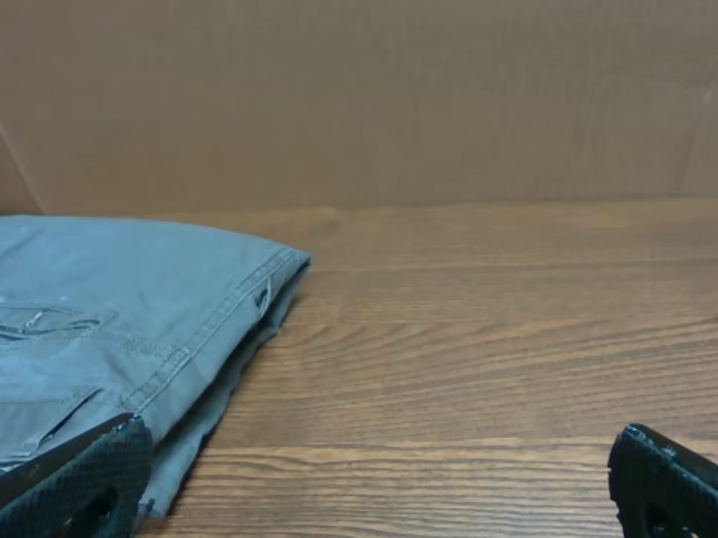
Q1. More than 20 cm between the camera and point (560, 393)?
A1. Yes.

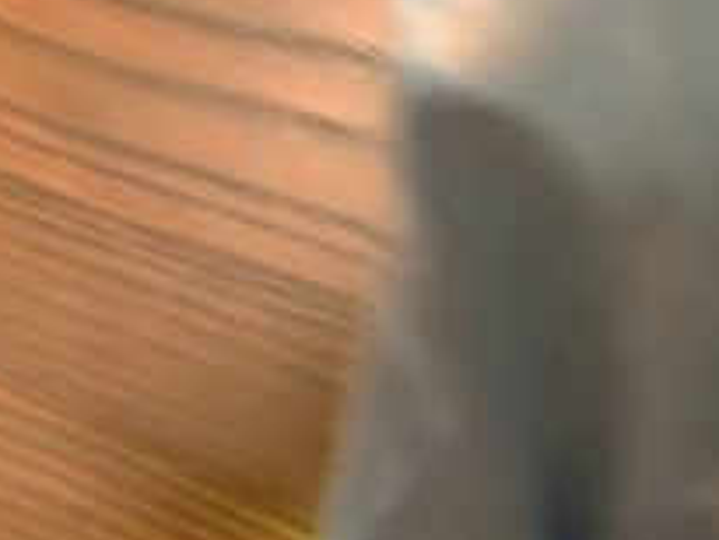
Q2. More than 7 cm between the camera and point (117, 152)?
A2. Yes.

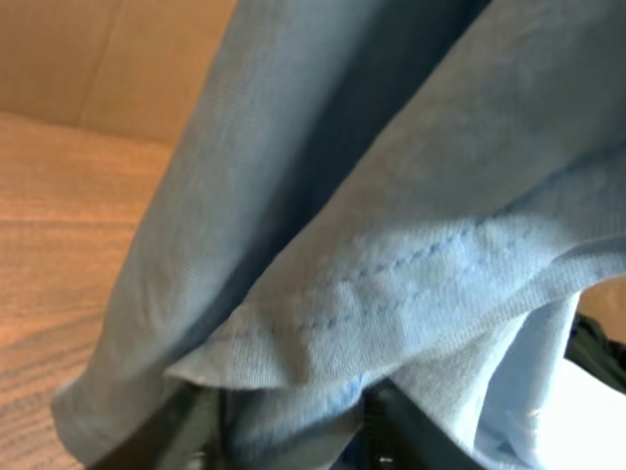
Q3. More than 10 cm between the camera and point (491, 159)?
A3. No.

